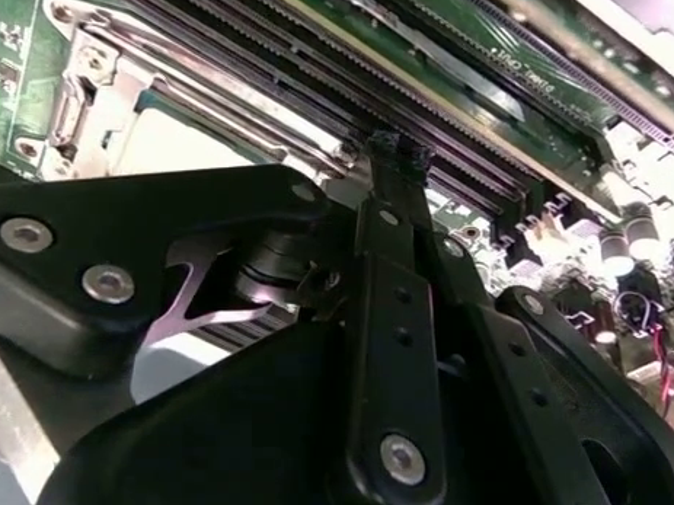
Query: How far back from the lens is the cover located at (99, 85)? Roughly is fine. Tell me briefly.
Result: About 15cm from the camera.
Query: How far back from the lens is the spot at pixel (294, 269)? Roughly is fine. Tell me briefly.
Result: About 11cm from the camera.
Query: How far back from the lens is the spot at pixel (45, 61)? Roughly is fine. Tell me briefly.
Result: About 15cm from the camera.
Query: How far back from the lens is the spot at pixel (530, 427)? Roughly is fine. Tell me briefly.
Result: About 8cm from the camera.
Query: How far back from the lens is the spot at pixel (392, 28)? Roughly is fine. Tell me briefly.
Result: About 11cm from the camera.
Query: How far back from the lens is the spot at pixel (367, 201)? Roughly is fine. Tell me briefly.
Result: About 12cm from the camera.
Query: What distance is there between the cover located at (99, 85) and the spot at pixel (392, 28)? Roughly is fine. Tell me briefly.
Result: Just about 8cm.
